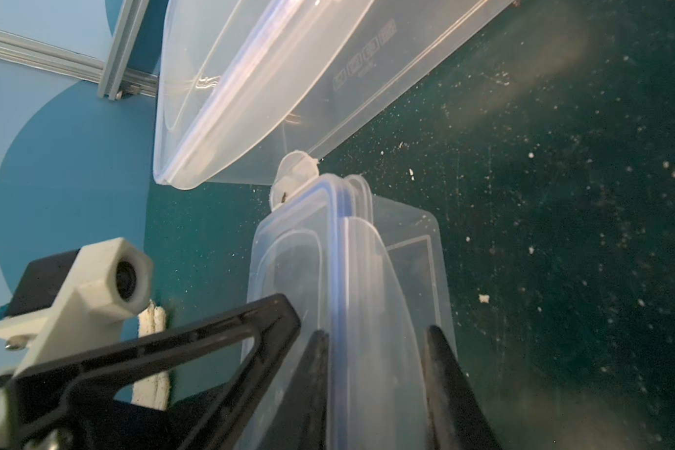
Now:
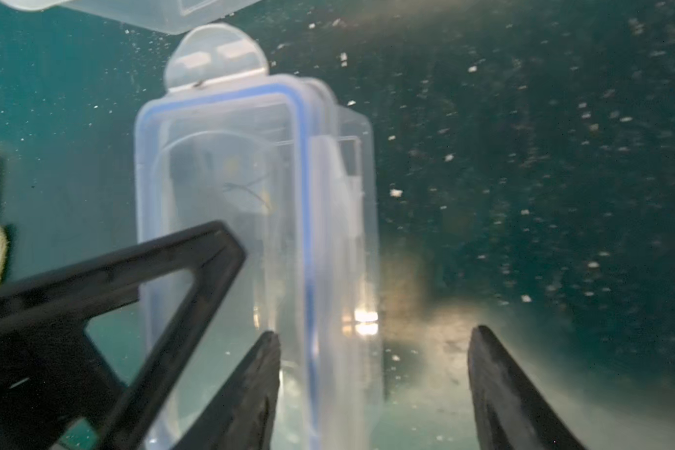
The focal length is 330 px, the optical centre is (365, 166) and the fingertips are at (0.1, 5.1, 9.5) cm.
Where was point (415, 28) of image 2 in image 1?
[467, 132]
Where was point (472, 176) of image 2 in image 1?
[562, 267]
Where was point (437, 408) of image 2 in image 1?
out of view
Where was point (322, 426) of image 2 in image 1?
out of view
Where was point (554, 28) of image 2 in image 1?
[603, 97]
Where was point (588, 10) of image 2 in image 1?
[633, 71]
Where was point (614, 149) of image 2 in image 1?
out of view
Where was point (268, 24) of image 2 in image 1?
[349, 160]
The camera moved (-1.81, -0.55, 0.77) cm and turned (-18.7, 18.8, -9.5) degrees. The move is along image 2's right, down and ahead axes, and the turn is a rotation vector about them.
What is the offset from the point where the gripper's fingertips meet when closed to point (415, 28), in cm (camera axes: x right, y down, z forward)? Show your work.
Same point in image 1: (467, 132)
Lens distortion: small
Corrected for the turn = (467, 132) rotated by (18.7, -18.8, 9.5) degrees = (372, 29)
Shift in x = 372 - 415 = -43 px
Pixels from centre = 372 - 365 = 7 px
Depth = (focal length * move right - pixels from centre * move ahead) / shift = (330 * (-1.81) - 7 * 0.77) / (-43) = (-597.3 - 5.39) / (-43) = -602.69 / (-43) = 14.0 cm
Right of the camera ≈ 2.1 cm
Down from the camera ≈ -5.4 cm
From the fingertips = (right, down, depth) - fingertips = (2.1, -5.4, 14.0) - (0.1, 5.1, 9.5) = (2.0, -10.5, 4.5) cm
If I closed now, would that point be between the fingertips? no
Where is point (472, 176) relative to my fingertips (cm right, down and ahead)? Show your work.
Same point in image 1: (562, 267)
Lens distortion: small
Corrected for the turn = (562, 267) rotated by (18.7, -18.8, 9.5) degrees = (422, 169)
Shift in x = 422 - 472 = -50 px
Pixels from centre = 422 - 365 = 57 px
Depth = (focal length * move right - pixels from centre * move ahead) / shift = (330 * (-1.81) - 57 * 0.77) / (-50) = (-597.3 - 43.89) / (-50) = -641.19 / (-50) = 12.8 cm
Right of the camera = (x - centre x) * depth / focal length = (472 - 365) * 12.8 / 330 = 4.2 cm
Down from the camera = (y - centre y) * depth / focal length = (176 - 166) * 12.8 / 330 = 0.4 cm
From the fingertips = (right, down, depth) - fingertips = (4.2, 0.4, 12.8) - (0.1, 5.1, 9.5) = (4.1, -4.7, 3.3) cm
If I closed now, would that point be between the fingertips? no
